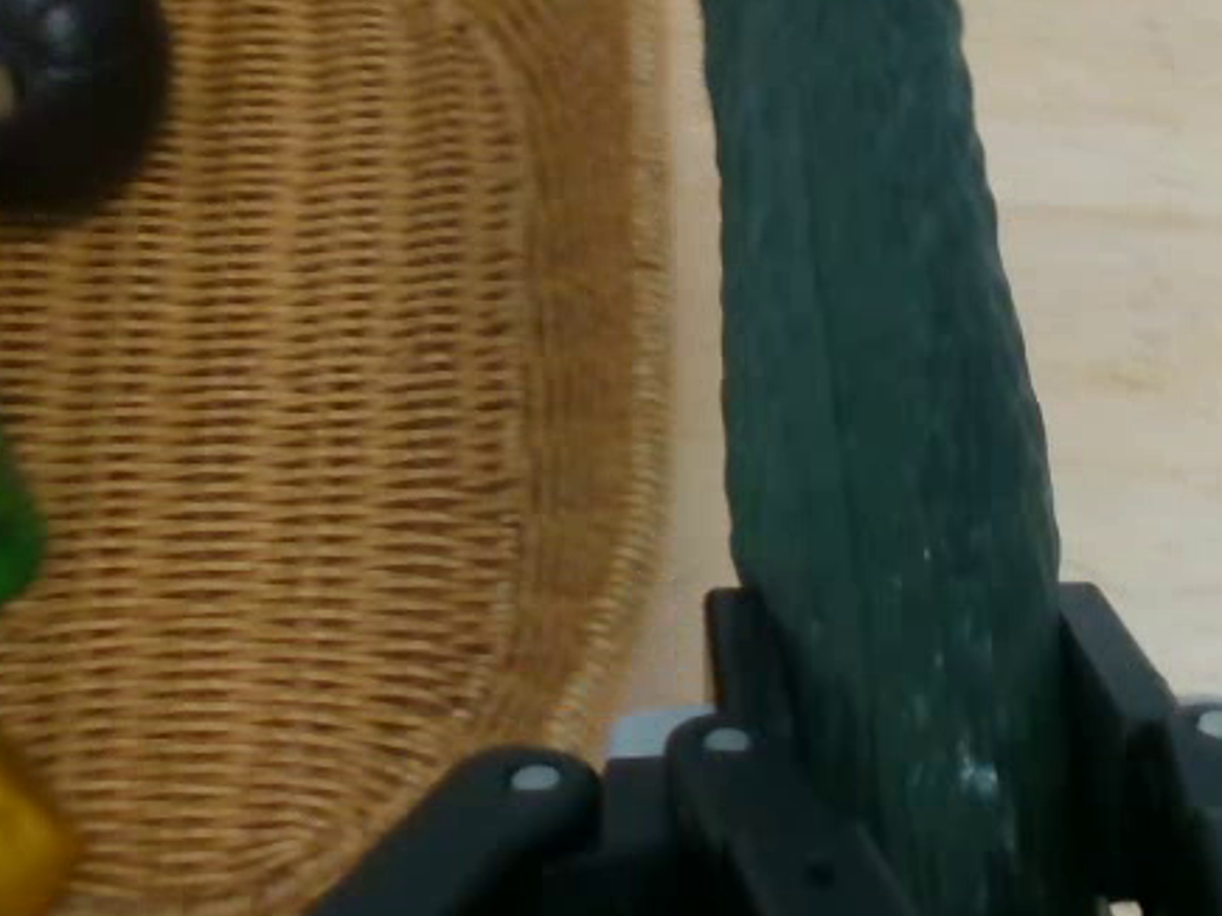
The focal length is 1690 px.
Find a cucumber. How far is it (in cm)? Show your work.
Location: (886, 428)
Edge pixels: (726, 394), (1027, 363)
Span in pixels = √((1027 - 726)² + (394 - 363)²) = 303 px
Actual span ≈ 3.4 cm
Distance = focal length · actual span / span in pixels = 1690 · 3.4 / 303 = 19.0 cm
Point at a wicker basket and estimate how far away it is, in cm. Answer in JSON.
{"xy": [330, 391], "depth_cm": 43.1}
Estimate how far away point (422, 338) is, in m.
0.43
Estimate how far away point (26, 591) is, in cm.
42.4
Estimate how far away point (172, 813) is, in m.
0.40
